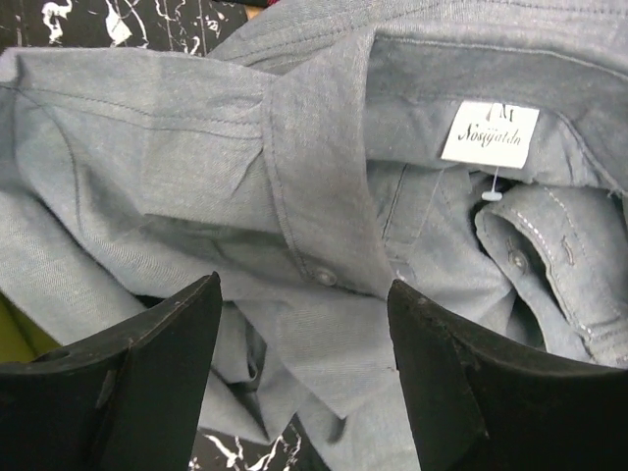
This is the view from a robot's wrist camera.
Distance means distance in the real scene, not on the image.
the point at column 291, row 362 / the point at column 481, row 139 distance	124mm
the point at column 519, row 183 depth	178mm
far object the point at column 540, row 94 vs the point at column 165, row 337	the point at column 540, row 94
